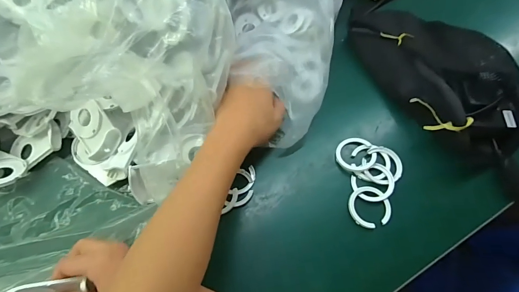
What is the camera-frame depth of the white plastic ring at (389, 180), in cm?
39.3
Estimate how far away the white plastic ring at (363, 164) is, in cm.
40.8
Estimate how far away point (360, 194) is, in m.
0.378
